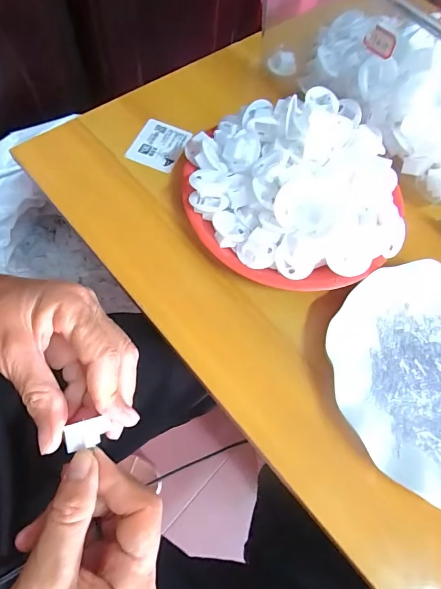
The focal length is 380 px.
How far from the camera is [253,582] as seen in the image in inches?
12.89

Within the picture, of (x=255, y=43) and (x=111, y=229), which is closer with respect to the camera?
(x=111, y=229)

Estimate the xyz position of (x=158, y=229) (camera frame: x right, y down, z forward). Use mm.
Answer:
(-56, -58, 344)

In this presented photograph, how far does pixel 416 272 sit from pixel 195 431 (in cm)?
48.0

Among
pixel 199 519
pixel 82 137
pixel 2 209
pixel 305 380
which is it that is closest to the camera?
pixel 305 380

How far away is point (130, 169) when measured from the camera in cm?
37.3

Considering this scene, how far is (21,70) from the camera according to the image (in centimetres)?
56.3

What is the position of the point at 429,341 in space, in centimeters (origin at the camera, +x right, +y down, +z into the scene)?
(17.1, 3.8, 31.1)

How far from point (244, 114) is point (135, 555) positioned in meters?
0.325

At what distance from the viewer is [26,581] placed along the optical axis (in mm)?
168

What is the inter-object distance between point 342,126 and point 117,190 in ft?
0.691

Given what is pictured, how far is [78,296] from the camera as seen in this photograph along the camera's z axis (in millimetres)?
221

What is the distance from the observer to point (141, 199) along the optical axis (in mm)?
360

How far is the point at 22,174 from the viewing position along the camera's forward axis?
0.574 meters

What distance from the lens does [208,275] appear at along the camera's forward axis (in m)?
0.326

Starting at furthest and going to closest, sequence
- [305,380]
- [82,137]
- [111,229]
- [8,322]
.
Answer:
[82,137] > [111,229] > [305,380] > [8,322]

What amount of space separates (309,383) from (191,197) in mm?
179

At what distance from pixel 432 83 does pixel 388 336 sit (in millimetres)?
233

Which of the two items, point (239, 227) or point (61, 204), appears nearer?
point (239, 227)

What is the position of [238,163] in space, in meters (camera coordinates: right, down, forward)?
(0.016, -0.115, 0.333)

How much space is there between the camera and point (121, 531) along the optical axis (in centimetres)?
19.2

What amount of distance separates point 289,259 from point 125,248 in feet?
0.467
